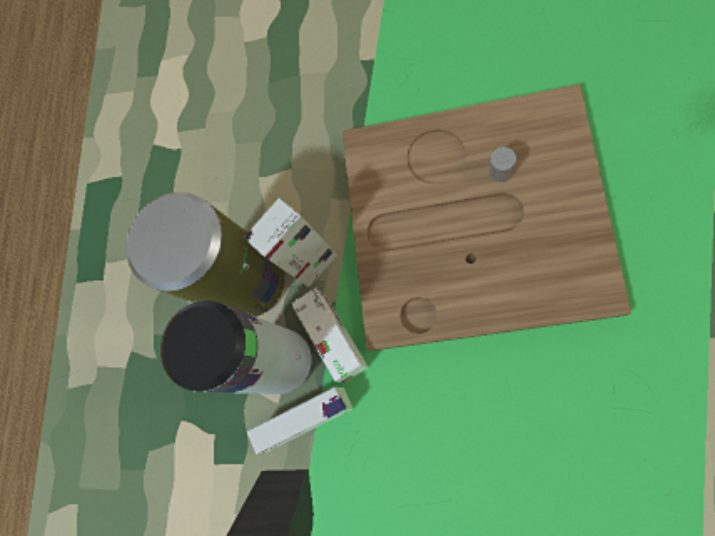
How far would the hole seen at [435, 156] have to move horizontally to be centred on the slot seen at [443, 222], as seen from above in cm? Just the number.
6

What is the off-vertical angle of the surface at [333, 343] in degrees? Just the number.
89

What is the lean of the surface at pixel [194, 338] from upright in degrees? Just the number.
90

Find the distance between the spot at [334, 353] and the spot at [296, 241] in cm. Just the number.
9

